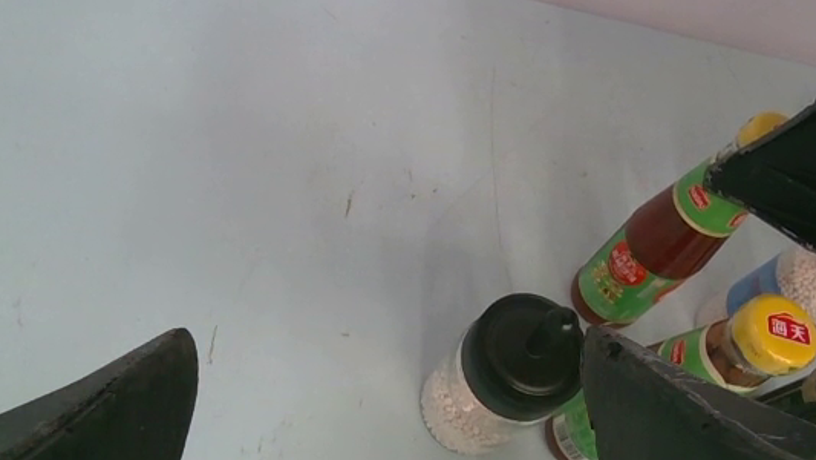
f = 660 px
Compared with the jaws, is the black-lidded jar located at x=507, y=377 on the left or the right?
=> right
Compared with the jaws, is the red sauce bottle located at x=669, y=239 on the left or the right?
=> right
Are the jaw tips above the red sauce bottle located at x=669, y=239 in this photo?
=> no
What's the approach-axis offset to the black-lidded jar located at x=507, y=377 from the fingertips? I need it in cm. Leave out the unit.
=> 8
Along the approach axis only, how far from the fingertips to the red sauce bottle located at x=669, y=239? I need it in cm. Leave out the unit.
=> 17
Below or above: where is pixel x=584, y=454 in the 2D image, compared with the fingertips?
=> below
